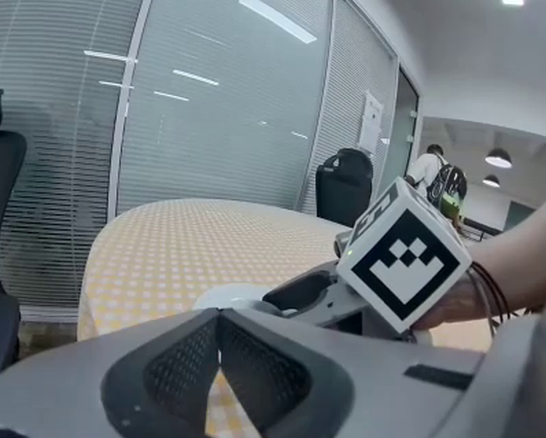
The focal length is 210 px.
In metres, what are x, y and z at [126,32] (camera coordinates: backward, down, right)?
(-0.483, -0.733, -0.507)

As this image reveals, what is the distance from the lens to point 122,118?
59.3cm

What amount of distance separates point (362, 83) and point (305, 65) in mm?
674

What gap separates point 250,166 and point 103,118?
0.722 meters

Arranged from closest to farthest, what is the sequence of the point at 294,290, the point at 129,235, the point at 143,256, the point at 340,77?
the point at 294,290 → the point at 143,256 → the point at 129,235 → the point at 340,77

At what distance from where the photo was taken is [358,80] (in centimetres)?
142.2

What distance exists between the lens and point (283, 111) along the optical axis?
3.528 ft

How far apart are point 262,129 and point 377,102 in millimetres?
1294

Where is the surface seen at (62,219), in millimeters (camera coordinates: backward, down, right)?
(-553, 11, -828)

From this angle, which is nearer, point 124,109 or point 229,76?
point 124,109

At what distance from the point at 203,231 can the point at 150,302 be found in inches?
11.05

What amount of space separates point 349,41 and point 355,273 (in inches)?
70.81

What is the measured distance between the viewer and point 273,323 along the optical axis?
0.090 m

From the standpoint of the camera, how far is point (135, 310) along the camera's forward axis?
0.185 meters

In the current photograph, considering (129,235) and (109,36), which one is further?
(109,36)

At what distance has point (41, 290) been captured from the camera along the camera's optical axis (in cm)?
54.5

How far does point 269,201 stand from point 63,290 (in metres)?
1.192

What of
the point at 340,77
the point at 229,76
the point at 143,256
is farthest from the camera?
the point at 340,77

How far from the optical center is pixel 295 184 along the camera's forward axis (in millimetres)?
1313

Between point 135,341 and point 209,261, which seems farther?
point 209,261

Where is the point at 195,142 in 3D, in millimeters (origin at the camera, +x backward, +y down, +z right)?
(-827, -343, -329)

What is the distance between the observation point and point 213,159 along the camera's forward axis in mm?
910

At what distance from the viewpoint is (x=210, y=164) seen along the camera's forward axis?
0.909m
